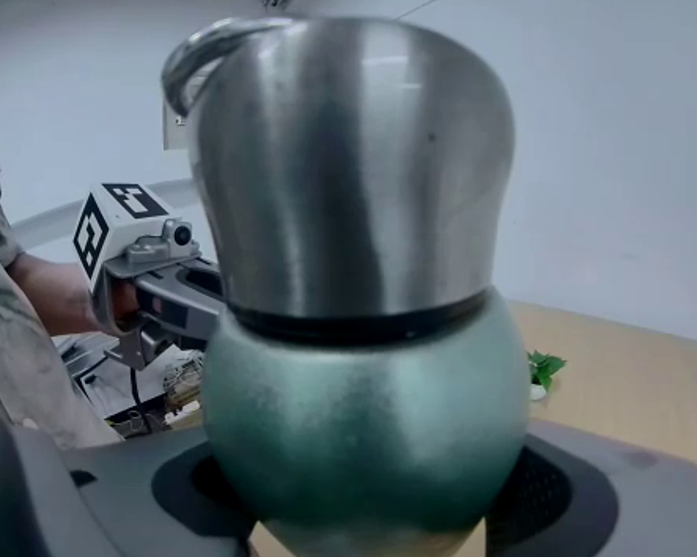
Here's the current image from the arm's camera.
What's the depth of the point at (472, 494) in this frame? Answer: The point at (472, 494) sits about 5.5cm away.
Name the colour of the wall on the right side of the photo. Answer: The wall is white.
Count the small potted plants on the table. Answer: There is one small potted plant on the table.
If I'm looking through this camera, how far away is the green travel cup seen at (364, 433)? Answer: 5.9cm.
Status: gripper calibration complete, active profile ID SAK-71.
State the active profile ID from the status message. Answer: SAK-71
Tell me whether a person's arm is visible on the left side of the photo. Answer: Yes, a person's arm is visible on the left.
